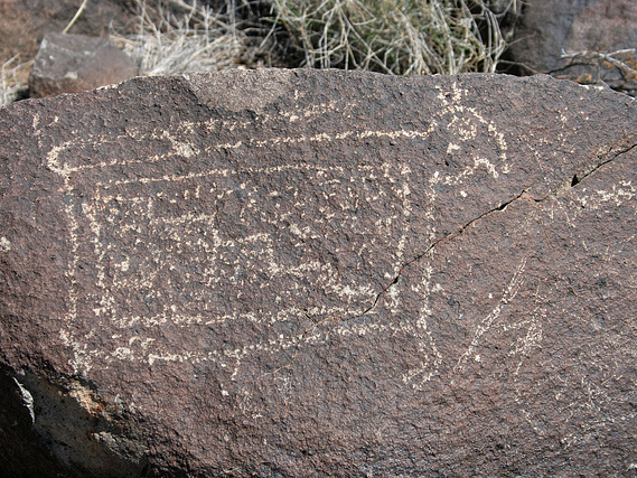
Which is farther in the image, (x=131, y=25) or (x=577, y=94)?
(x=131, y=25)

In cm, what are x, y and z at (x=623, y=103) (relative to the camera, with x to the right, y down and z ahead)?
(81, -36, 166)

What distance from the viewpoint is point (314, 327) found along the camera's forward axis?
1.45 metres

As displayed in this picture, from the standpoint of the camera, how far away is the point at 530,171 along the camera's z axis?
61.9 inches

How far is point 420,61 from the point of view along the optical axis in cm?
261

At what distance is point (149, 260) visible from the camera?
1495mm

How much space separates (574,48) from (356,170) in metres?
1.47

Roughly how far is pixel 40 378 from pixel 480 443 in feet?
3.33

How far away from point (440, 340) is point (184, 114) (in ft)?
2.80

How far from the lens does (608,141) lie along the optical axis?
1.61 m

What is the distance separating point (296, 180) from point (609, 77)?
1.64 metres

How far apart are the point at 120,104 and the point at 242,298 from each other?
61 centimetres

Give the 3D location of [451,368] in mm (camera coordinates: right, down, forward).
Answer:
(306, 299, 1443)

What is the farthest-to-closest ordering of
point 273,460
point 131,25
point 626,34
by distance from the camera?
point 131,25, point 626,34, point 273,460

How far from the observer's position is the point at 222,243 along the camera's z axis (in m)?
1.51

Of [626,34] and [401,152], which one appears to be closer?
[401,152]

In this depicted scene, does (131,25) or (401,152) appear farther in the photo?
(131,25)

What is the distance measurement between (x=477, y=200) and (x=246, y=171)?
1.88ft

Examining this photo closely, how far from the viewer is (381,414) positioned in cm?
142

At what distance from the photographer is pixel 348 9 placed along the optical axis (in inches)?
107

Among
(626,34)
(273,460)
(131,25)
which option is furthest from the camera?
(131,25)

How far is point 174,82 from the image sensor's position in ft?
5.41

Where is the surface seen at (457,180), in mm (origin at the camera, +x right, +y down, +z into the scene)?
(342, -143, 1545)
